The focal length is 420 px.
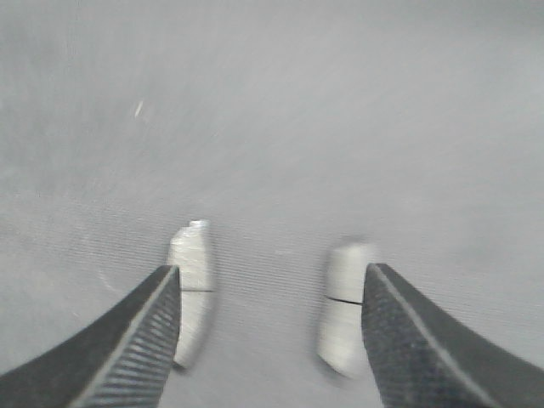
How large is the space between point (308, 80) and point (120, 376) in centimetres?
36.4

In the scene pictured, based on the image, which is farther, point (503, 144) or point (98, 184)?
point (503, 144)

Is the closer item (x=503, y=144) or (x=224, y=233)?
(x=224, y=233)

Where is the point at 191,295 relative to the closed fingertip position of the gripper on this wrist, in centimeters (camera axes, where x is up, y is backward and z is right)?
(-5.2, -20.9, -6.3)

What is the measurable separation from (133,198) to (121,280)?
6.9 cm

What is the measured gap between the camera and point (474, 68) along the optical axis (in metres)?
0.42

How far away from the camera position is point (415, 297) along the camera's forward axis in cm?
9.8

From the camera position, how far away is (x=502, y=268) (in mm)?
359

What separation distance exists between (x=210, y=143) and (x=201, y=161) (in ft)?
0.06

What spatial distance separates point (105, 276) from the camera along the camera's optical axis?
338 mm

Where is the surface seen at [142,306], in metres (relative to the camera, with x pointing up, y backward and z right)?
(-0.025, -0.090, -0.028)

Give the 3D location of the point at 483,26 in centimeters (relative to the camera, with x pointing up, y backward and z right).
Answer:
(16.8, -43.5, 21.6)

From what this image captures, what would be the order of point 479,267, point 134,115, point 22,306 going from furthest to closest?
point 134,115
point 479,267
point 22,306

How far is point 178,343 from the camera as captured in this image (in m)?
0.32

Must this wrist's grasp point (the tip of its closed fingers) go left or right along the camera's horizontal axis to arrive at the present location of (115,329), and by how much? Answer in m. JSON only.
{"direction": "left", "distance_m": 0.030}

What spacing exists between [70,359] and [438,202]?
353 mm

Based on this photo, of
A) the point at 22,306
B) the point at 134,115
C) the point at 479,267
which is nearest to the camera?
the point at 22,306

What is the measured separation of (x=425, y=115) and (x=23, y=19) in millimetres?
393

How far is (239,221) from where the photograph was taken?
0.36m

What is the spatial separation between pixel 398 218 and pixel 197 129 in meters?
0.20

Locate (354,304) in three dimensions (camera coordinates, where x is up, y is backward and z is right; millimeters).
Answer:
(-90, -330, 64)

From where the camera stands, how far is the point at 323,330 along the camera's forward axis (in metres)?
0.32

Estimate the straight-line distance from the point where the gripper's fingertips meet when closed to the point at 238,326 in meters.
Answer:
0.23

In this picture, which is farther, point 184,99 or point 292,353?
point 184,99

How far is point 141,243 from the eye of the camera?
34.7 cm

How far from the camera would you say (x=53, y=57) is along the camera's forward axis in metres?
0.39

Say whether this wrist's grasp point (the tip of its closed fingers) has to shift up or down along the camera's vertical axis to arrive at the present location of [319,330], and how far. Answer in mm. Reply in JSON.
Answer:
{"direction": "down", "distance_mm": 81}
